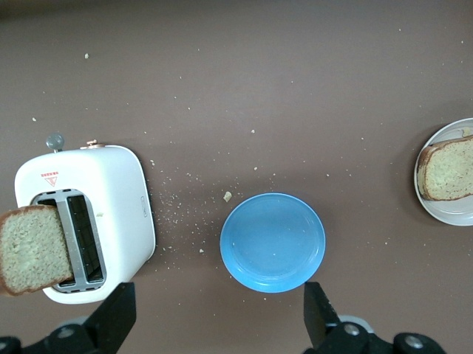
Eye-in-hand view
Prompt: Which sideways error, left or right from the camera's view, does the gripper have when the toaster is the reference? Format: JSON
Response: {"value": "right"}

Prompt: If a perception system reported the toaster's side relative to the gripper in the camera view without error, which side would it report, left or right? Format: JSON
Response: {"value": "left"}

